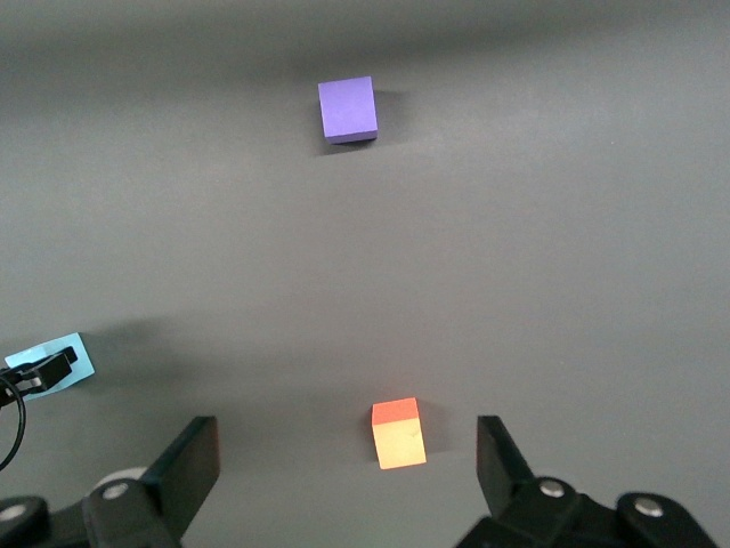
In camera coordinates, the spot at pixel (180, 274) has a depth of 60cm.
The z-distance from the camera to the spot at pixel (586, 363) is 60cm.
The z-distance from the camera to the spot at pixel (546, 331) is 60cm.
Measured in 3D, the distance from the spot at pixel (249, 51) to the spot at pixel (665, 416) is 75cm.
From where the picture was taken, the spot at pixel (665, 416) is about 61cm away.
Measured from the camera, the spot at pixel (388, 270) is 59cm away.
